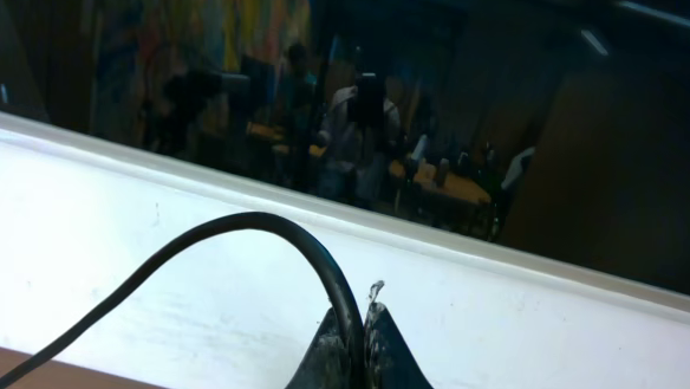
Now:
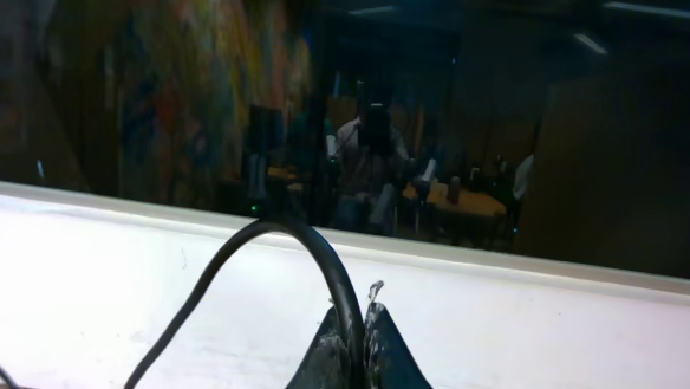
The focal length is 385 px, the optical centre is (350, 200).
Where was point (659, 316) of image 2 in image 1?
[663, 332]
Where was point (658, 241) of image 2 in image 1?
[670, 254]
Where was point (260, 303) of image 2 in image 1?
[238, 273]
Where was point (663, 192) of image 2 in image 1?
[685, 202]
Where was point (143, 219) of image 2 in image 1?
[113, 163]
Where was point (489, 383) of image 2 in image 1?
[475, 383]
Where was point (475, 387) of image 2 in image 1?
[460, 385]
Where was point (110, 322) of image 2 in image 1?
[65, 275]
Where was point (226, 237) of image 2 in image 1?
[207, 195]
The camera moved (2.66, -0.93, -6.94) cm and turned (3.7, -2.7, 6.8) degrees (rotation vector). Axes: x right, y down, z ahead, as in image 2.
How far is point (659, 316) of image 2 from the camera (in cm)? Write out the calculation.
Same point in image 1: (663, 332)
Lens distortion: small
Without the rotation = (663, 332) rotated by (-3.7, 2.7, -6.8) degrees = (718, 325)
Shift in x = 718 − 659 = 59 px
Pixels from centre = 718 − 350 = 368 px
Depth = (focal length × move right − pixels from centre × move ahead) / shift = (385 × 2.66 − 368 × (-6.94)) / 59 = (1024.1 − (-2553.92)) / 59 = 3578.02 / 59 = 60.6 cm
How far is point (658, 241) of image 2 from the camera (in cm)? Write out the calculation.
Same point in image 1: (670, 254)
Lens distortion: small
Without the rotation = (670, 254) rotated by (-3.7, 2.7, -6.8) degrees = (711, 241)
Shift in x = 711 − 658 = 53 px
Pixels from centre = 711 − 350 = 361 px
Depth = (focal length × move right − pixels from centre × move ahead) / shift = (385 × 2.66 − 361 × (-6.94)) / 53 = (1024.1 − (-2505.34)) / 53 = 3529.44 / 53 = 66.6 cm
